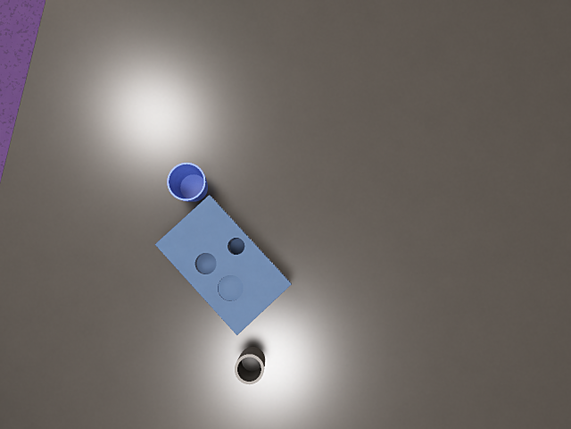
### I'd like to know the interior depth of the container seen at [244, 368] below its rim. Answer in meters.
0.070 m.

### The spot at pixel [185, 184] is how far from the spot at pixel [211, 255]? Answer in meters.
0.143 m.

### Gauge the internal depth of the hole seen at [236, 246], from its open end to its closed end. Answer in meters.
0.035 m.

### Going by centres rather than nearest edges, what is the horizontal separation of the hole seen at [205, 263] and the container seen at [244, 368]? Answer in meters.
0.176 m.

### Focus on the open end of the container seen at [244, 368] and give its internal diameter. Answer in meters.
0.037 m.

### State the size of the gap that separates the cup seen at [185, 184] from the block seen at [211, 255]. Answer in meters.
0.010 m.

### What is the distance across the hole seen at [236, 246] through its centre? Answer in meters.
0.027 m.

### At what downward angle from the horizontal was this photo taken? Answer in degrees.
85°.

